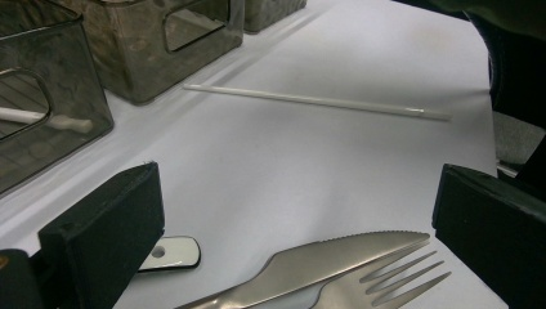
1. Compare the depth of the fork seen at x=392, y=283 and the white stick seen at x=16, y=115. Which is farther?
white stick
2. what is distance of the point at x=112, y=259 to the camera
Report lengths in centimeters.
6.6
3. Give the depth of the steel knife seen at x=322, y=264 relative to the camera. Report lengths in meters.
0.148
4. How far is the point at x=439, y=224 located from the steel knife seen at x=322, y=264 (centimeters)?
8.1
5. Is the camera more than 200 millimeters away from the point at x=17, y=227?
no
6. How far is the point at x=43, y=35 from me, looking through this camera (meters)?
0.135
